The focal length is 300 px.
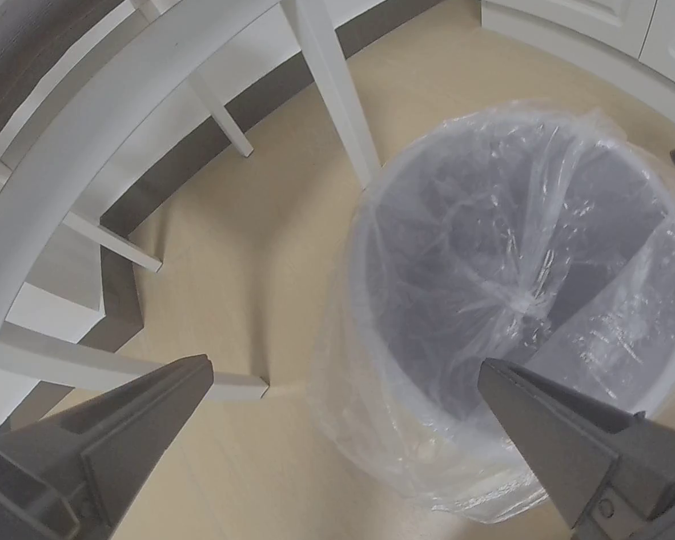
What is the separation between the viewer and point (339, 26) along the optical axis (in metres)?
0.579

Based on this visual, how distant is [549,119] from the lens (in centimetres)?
17.1

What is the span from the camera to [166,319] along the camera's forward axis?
0.537m

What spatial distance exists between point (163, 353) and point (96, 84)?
1.705 ft

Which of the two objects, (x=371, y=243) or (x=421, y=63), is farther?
(x=421, y=63)

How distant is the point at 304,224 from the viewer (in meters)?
0.513

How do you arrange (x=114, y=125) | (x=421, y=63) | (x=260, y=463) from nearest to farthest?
(x=114, y=125)
(x=260, y=463)
(x=421, y=63)

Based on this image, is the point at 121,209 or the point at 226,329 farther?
the point at 121,209

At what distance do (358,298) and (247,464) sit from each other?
1.221 feet

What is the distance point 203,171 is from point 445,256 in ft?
2.101

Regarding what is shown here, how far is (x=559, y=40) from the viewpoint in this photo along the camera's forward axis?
1.358 ft

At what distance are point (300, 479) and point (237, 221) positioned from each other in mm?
453

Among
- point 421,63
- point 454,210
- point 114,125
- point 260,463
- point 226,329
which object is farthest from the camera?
point 421,63

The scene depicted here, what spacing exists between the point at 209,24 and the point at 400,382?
23.9cm

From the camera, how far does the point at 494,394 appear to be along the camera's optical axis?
0.090 metres

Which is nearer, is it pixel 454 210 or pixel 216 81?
pixel 454 210

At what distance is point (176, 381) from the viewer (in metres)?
0.080

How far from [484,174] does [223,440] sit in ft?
1.625

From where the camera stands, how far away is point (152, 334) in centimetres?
53.6

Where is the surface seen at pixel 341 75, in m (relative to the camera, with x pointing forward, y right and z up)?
(0.236, 0.003, 0.179)

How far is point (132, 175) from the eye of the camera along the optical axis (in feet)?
1.891

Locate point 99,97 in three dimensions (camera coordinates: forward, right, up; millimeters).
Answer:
(113, -129, 86)

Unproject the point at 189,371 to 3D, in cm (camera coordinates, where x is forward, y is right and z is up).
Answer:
(8.8, -4.6, -3.3)
